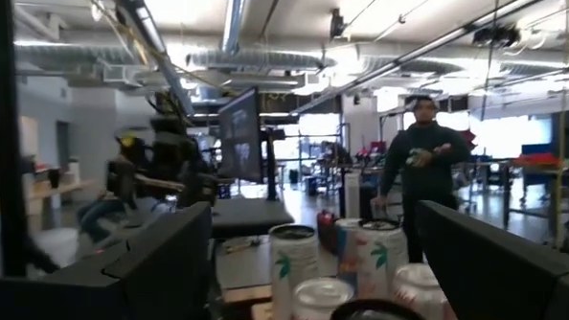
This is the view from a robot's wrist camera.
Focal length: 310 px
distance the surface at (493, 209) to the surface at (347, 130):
2.53 m.
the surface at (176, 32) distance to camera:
4.29 m.
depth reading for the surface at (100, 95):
4.74 m.
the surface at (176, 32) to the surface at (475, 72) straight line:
4.71 m.
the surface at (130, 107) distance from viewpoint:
4.93 m.
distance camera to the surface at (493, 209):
4.56 m.
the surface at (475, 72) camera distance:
5.01 m.
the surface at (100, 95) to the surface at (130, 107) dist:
0.46 m.
